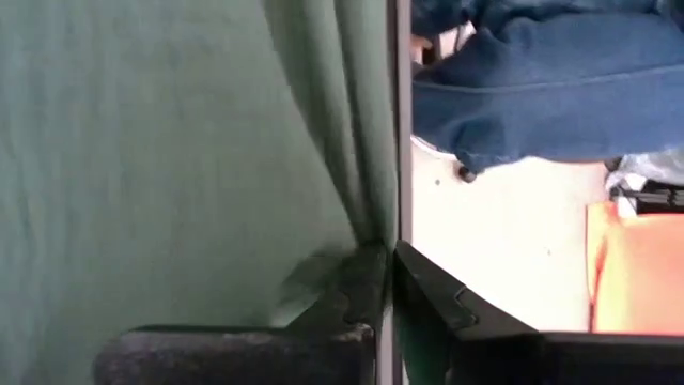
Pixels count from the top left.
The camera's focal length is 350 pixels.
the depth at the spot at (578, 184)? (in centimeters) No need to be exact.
It's about 146 cm away.

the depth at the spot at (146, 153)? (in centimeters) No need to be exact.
It's about 11 cm away.

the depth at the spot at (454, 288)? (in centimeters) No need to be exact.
It's about 7 cm away.

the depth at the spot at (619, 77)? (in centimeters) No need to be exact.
It's about 45 cm away.

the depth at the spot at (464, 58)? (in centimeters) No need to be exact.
It's about 46 cm away.

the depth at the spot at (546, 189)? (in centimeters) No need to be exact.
It's about 139 cm away.

